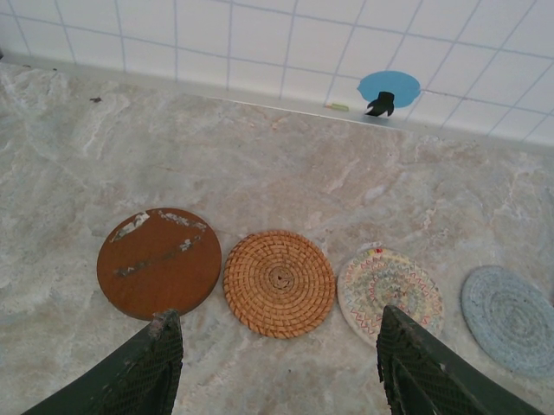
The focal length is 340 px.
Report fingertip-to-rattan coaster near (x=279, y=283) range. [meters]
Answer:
0.228 m.
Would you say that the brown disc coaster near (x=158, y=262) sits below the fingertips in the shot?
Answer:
No.
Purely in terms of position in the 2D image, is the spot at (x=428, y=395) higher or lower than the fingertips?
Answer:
Lower.
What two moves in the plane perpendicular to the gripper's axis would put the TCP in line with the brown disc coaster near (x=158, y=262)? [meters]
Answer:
Left by 0.108 m / down by 0.110 m.
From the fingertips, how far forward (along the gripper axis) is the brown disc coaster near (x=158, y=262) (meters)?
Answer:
0.179 m.
